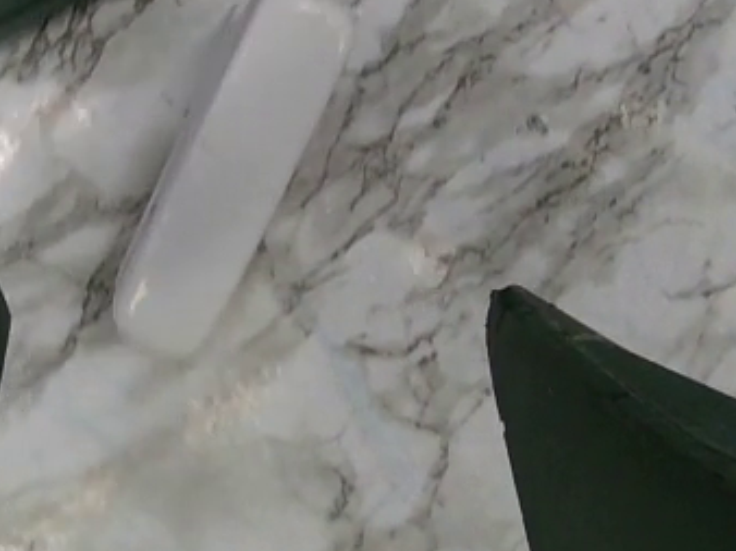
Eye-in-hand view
What's the 3D distance the spot at 347,349 to the spot at 251,534? Roughly is fine.
Answer: roughly 3 inches
Give me the depth of the spot at 571,345. Roughly is fine.
Answer: It's 5 inches away.
Distance of the spot at 438,332 from the lens? Roughly is fine.
Answer: Close to 11 inches.
How far is the spot at 251,534 from where the picture was taken? Roughly is fine.
Answer: The spot at 251,534 sits about 11 inches away.
Give the depth of the spot at 347,349 relative to the camera. Roughly is fine.
Answer: 11 inches.
The spot at 438,332 to the spot at 488,536, how far? Roughly is fine.
Answer: Around 3 inches.
